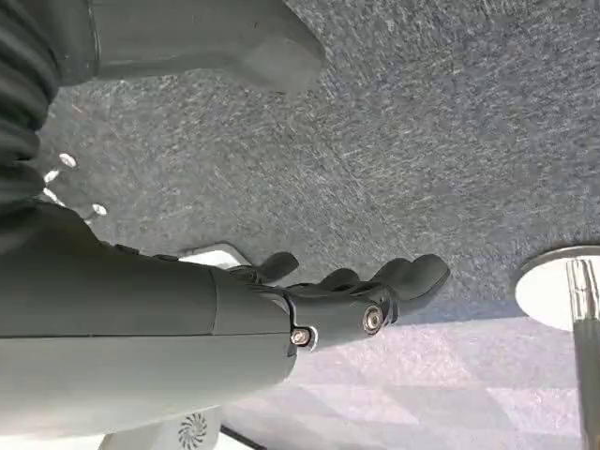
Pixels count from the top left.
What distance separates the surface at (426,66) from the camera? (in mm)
Approximately 606 mm.
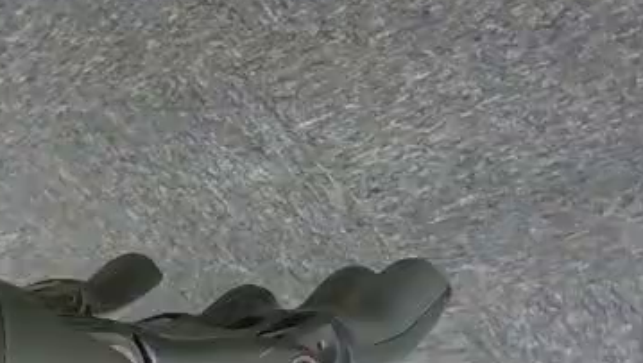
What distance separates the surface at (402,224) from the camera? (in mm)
Approximately 858 mm.
